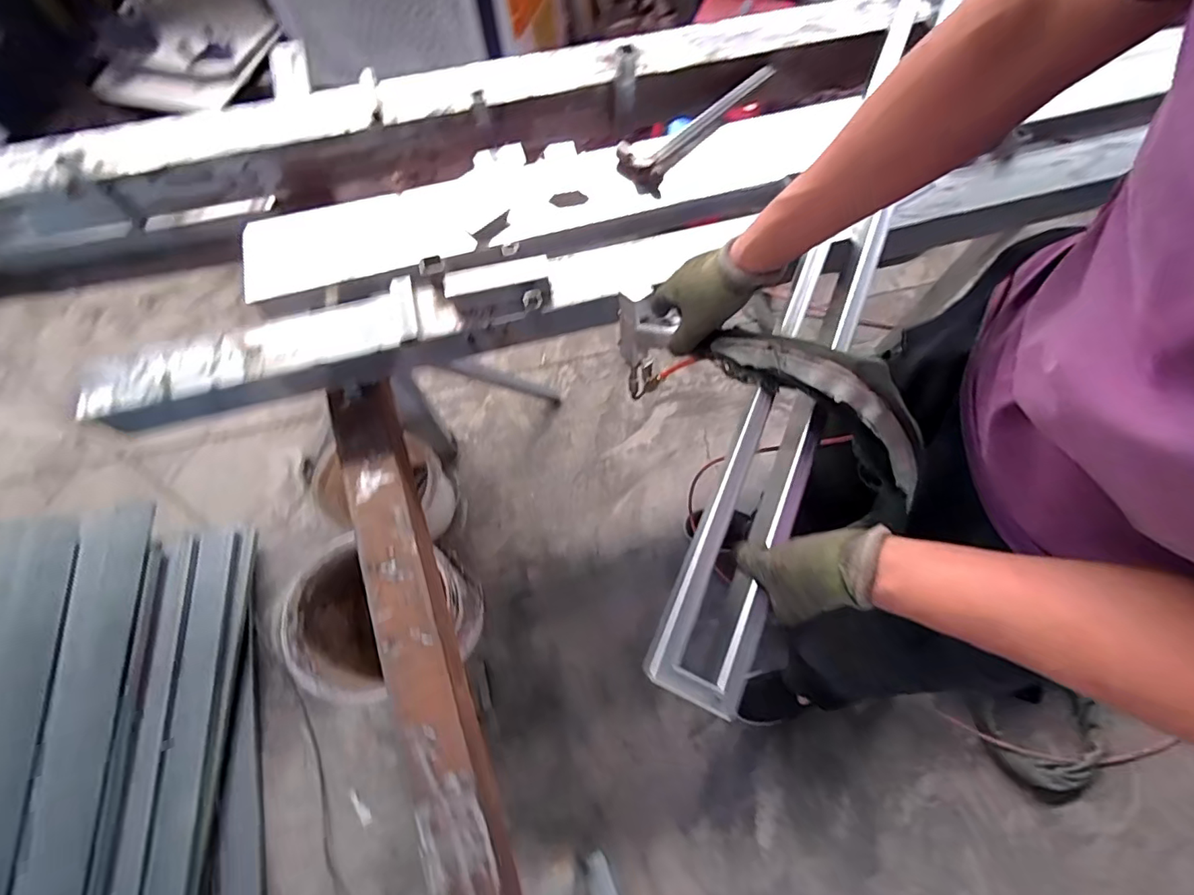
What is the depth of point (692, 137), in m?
0.891
